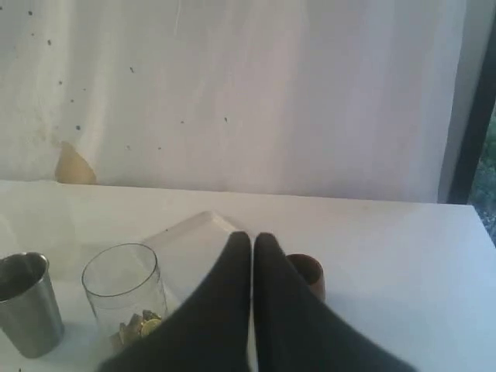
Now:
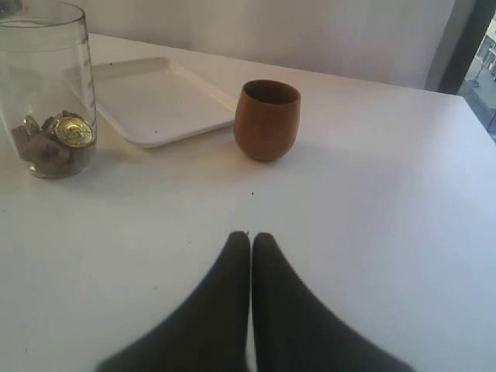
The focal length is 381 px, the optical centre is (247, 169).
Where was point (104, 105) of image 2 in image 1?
[167, 277]
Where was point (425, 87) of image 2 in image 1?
[437, 198]
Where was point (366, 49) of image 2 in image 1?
[376, 175]
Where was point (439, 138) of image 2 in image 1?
[451, 266]
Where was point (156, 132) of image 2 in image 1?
hidden
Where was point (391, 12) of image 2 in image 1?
[392, 145]
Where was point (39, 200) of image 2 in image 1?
out of view
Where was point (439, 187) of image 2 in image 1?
[453, 330]
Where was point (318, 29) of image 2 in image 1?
[332, 164]
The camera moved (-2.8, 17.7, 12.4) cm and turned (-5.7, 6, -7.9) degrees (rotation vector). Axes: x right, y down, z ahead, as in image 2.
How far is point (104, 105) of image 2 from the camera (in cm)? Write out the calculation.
Same point in image 1: (167, 277)
Lens distortion: small
With the camera's turn undone = (167, 277) rotated by (5.7, -6, 7.9) degrees = (115, 225)
Parallax in y = 225 - 105 = 120 px
Pixels from centre = 225 - 169 = 56 px
Depth = (focal length × move down - pixels from centre × move ahead) / parallax = (381 × 17.7 - 56 × 12.4) / 120 = (6743.7 - 694.4) / 120 = 6049.3 / 120 = 50.4 cm
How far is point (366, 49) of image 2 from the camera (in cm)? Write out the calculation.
Same point in image 1: (376, 175)
Lens distortion: small
With the camera's turn undone = (376, 175) rotated by (5.7, -6, 7.9) degrees = (334, 152)
Parallax in y = 152 - 49 = 103 px
Pixels from centre = 152 - 169 = -17 px
Depth = (focal length × move down - pixels from centre × move ahead) / parallax = (381 × 17.7 - (-17) × 12.4) / 103 = (6743.7 - (-210.8)) / 103 = 6954.5 / 103 = 67.5 cm
